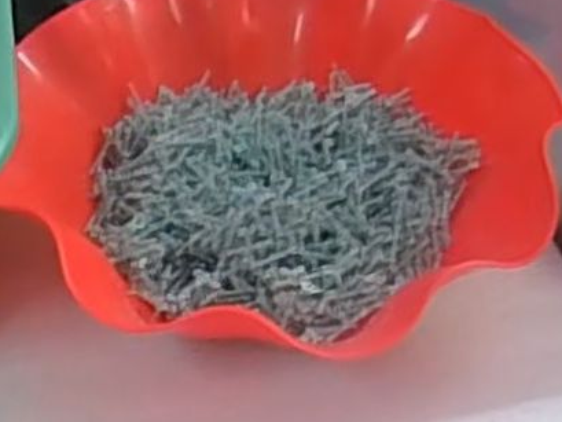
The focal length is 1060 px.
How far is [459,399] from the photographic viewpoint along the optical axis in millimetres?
388

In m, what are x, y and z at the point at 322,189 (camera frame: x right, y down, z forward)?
(0.017, -0.009, 0.432)

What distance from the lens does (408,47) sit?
1.580 feet

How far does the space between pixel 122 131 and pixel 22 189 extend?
0.06 metres

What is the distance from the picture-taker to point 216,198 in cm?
42.8

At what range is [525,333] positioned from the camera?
1.360ft

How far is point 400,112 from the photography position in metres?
0.47

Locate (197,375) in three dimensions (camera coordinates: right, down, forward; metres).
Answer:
(-0.031, 0.061, 0.389)

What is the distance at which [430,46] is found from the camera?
47.3 cm

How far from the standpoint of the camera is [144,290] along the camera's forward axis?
0.40 meters

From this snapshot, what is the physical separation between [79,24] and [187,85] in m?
0.06

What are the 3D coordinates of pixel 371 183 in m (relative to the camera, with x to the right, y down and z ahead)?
(0.037, -0.011, 0.437)

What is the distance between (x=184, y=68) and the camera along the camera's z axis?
19.59 inches

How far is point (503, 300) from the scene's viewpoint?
0.43m

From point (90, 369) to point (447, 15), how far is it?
217 mm
